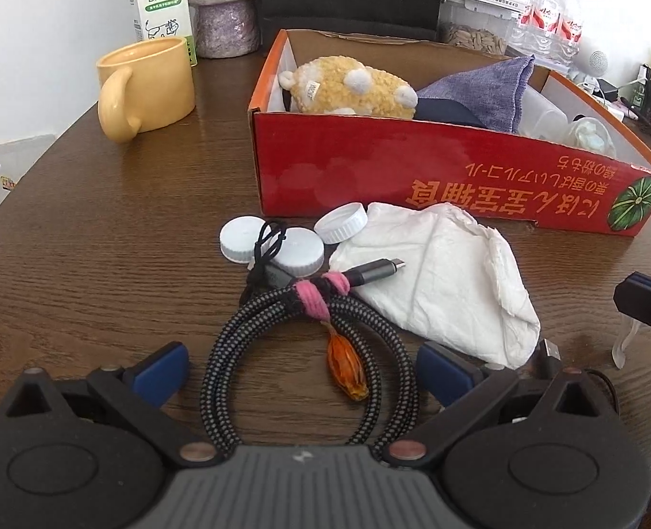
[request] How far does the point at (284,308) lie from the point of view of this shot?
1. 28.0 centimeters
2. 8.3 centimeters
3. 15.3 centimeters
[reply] 3. 15.3 centimeters
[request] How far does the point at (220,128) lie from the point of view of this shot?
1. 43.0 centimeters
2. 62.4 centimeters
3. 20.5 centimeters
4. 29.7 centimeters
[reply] 4. 29.7 centimeters
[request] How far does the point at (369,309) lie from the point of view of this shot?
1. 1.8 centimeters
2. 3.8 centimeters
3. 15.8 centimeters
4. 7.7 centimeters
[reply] 3. 15.8 centimeters
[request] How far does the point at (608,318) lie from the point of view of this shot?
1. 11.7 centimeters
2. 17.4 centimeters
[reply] 2. 17.4 centimeters
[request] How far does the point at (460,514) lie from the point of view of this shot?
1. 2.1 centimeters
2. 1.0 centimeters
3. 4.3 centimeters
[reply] 3. 4.3 centimeters
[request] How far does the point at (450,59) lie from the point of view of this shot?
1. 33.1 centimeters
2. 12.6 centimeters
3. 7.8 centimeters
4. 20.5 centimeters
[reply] 1. 33.1 centimeters
